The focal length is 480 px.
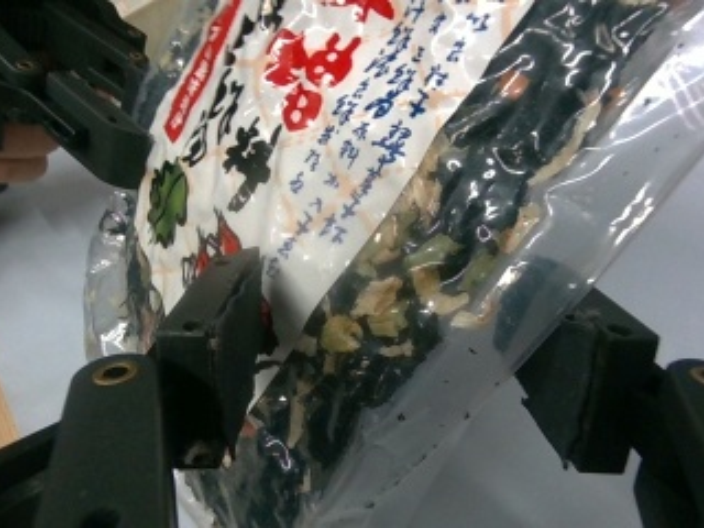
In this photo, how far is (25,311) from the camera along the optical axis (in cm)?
24.1

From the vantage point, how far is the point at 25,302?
9.64 inches

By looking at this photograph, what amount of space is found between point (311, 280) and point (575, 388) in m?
0.050

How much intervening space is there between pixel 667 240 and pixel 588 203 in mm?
153

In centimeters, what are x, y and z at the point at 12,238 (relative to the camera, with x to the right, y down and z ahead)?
(-20.7, -1.5, 28.0)

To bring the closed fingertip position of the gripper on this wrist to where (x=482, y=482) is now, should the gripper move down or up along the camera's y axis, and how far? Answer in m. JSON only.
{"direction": "down", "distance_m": 0.061}

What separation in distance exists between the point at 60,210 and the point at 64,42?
0.129 meters

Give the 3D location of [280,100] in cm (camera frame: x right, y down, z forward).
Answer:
(-1.6, -3.6, 10.6)

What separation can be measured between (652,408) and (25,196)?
35.5 centimetres

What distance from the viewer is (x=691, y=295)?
17.9cm

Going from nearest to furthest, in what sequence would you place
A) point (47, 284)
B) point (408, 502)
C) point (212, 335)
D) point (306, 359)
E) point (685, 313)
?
point (212, 335)
point (306, 359)
point (408, 502)
point (685, 313)
point (47, 284)

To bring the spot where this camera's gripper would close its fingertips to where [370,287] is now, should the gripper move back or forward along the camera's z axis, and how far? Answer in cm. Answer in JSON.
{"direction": "back", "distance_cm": 2.6}

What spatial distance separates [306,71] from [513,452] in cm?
13.2

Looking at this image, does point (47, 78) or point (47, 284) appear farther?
point (47, 284)

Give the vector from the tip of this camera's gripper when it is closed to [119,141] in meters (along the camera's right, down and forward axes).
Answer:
(-0.079, -0.048, 0.037)

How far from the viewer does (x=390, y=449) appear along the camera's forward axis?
85 millimetres

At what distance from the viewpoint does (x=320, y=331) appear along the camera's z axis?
0.092 m

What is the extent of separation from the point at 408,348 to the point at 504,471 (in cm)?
9.8

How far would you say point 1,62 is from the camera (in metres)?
0.152

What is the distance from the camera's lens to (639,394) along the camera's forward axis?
73 millimetres

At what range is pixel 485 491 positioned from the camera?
0.152 meters

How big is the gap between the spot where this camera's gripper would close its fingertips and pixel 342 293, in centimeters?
2.3

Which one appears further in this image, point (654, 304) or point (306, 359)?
point (654, 304)

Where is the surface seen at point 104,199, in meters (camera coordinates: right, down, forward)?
(-0.152, -0.040, 0.286)

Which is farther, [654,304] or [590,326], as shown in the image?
[654,304]

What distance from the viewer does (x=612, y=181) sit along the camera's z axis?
0.230ft

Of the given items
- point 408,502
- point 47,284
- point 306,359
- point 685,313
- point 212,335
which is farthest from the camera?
point 47,284
